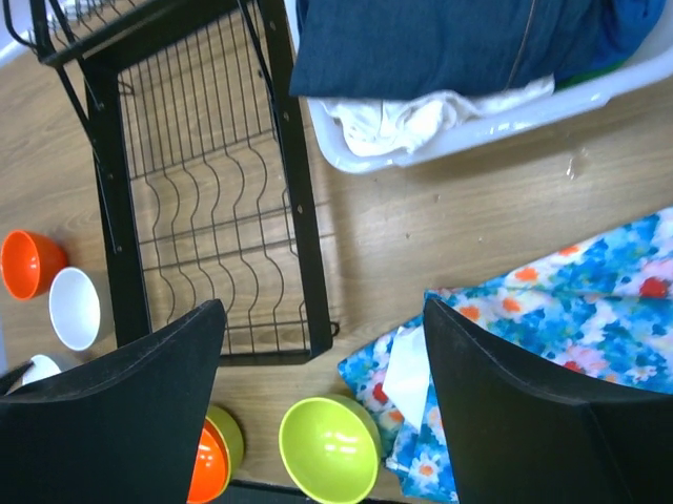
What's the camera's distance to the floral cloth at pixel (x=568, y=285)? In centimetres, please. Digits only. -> 35.7
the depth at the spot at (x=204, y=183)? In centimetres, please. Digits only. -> 53.9
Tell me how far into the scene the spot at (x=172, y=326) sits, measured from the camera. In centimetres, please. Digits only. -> 11.7
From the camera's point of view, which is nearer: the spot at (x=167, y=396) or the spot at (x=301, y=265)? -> spot at (x=167, y=396)
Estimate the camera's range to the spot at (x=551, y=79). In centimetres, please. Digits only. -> 29.6
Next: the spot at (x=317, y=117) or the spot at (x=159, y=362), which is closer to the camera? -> spot at (x=159, y=362)
